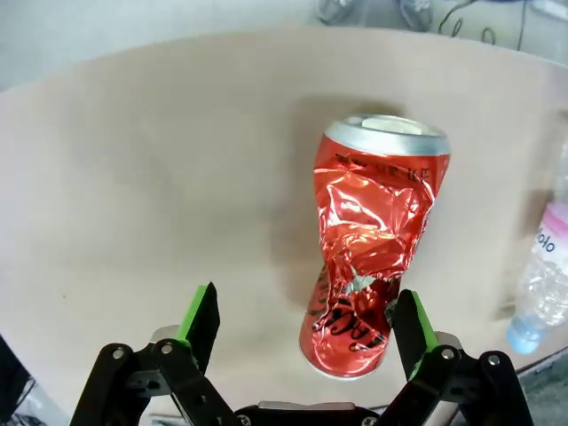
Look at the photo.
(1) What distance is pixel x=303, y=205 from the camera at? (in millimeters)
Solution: About 162 mm
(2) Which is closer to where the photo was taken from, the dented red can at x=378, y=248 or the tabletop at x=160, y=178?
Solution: The dented red can
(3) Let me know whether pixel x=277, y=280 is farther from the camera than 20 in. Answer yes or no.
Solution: No
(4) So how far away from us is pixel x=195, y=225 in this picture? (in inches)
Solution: About 6.5 in
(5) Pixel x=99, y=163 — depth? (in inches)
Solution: About 5.8 in
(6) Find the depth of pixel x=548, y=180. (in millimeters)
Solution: About 158 mm
